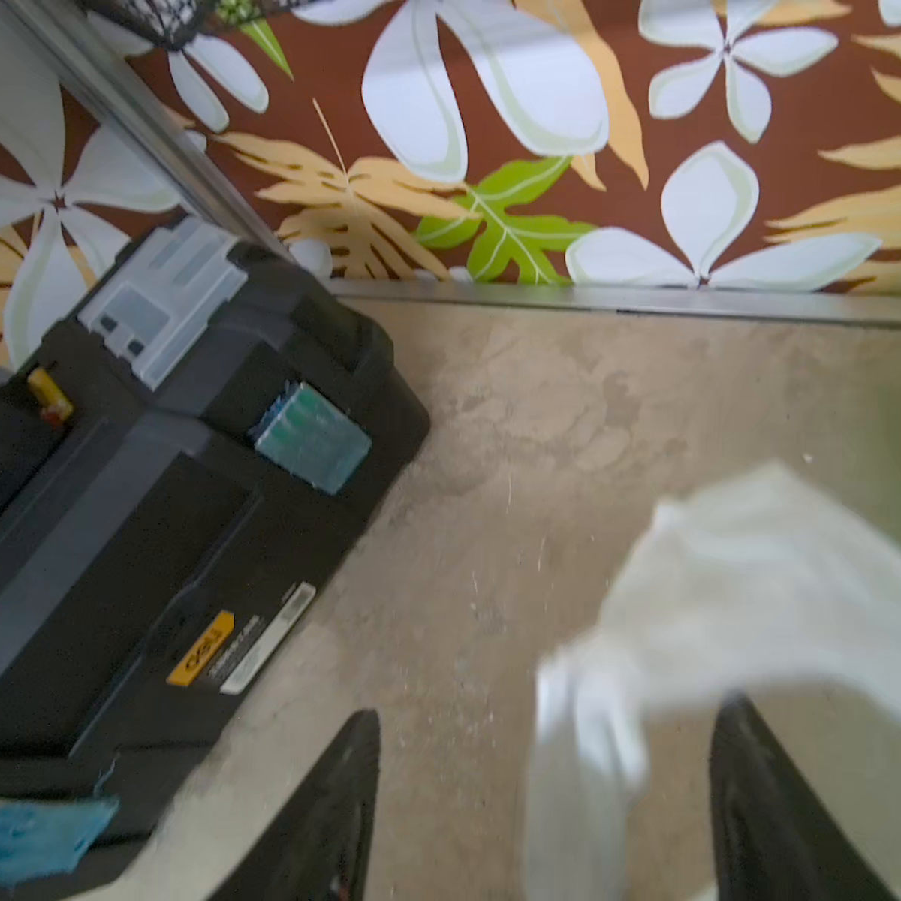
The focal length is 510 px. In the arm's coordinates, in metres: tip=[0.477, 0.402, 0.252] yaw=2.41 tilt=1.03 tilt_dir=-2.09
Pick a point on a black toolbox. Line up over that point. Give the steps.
Black toolbox: at (98, 546)
Where the gripper would land: (641, 757)
Gap right in the image ≈ -0.242 m
Gap up in the image ≈ 0.085 m
Image right, in the arm's axes = (cos(yaw), sin(yaw)) = (cos(2.41), sin(2.41)) = (-0.744, 0.668)
Image up, in the arm's axes = (-sin(yaw), cos(yaw)) = (-0.668, -0.744)
Move = gap right × image right + gap up × image up = -0.242 × (-0.744, 0.668) + 0.085 × (-0.668, -0.744) = (0.123, -0.225) m
New position = tip + move = (0.477, 0.402) + (0.123, -0.225) = (0.600, 0.177) m
Length of the move = √(0.123² + (-0.225)²) = 0.256 m
Already lined up (within 0.02 m)? 0.256 ≥ 0.02, so no
